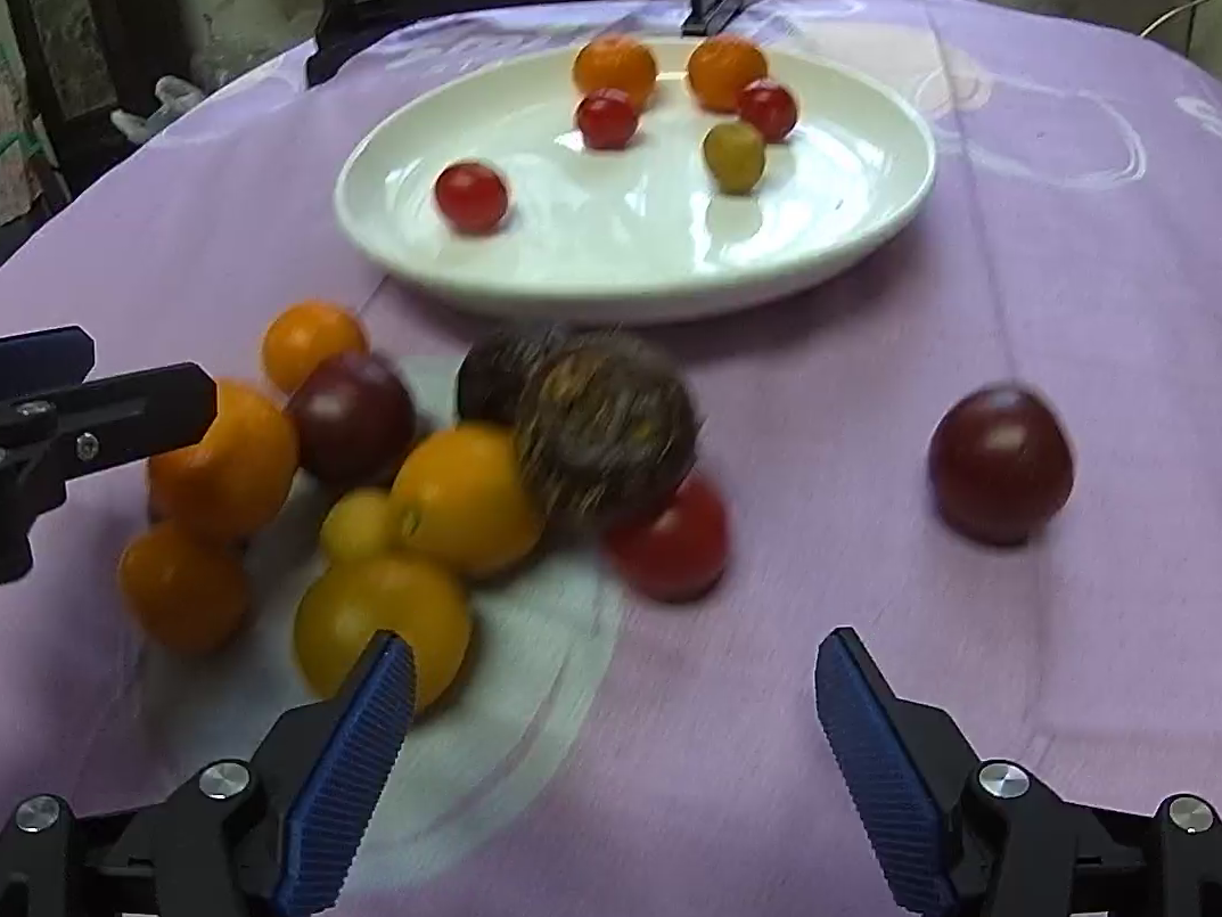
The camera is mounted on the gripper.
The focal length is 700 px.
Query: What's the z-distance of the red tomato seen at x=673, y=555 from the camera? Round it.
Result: 16 cm
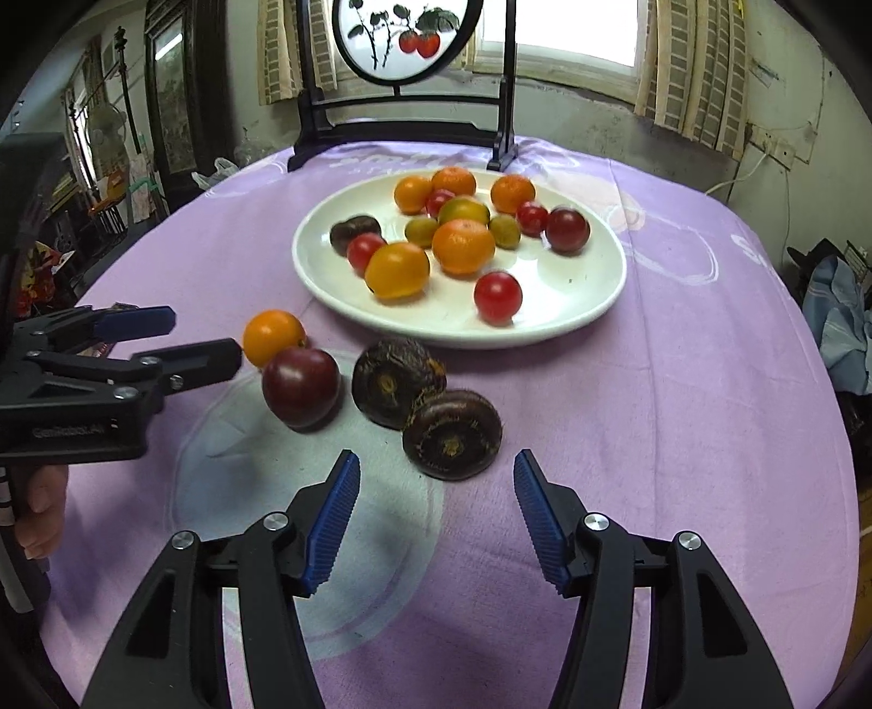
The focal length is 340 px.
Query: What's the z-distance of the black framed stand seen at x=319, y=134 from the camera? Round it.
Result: 47 cm
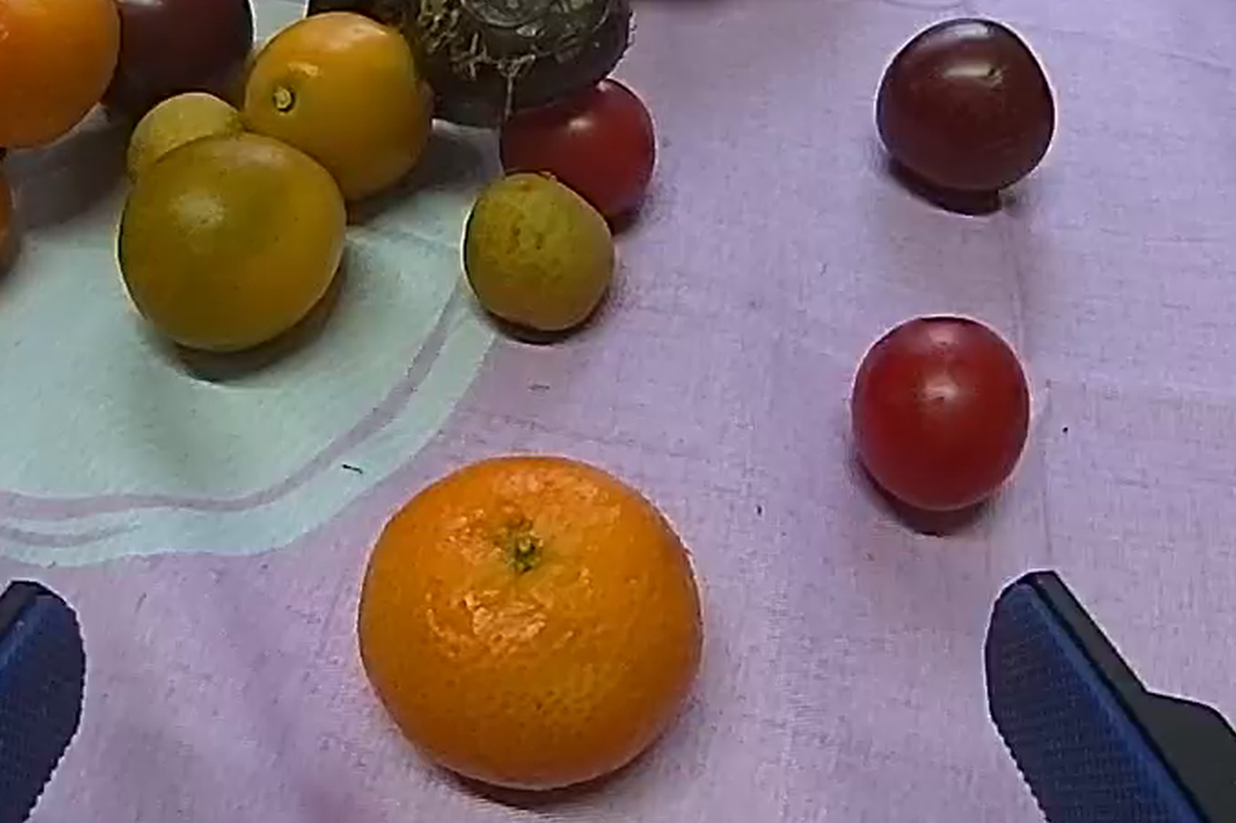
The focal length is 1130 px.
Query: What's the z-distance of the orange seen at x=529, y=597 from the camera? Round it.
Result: 13 cm
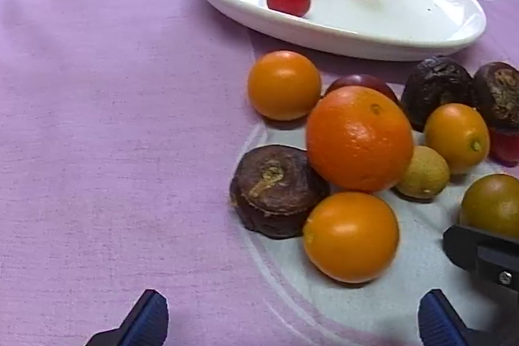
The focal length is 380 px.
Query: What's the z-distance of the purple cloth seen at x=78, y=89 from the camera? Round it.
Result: 20 cm
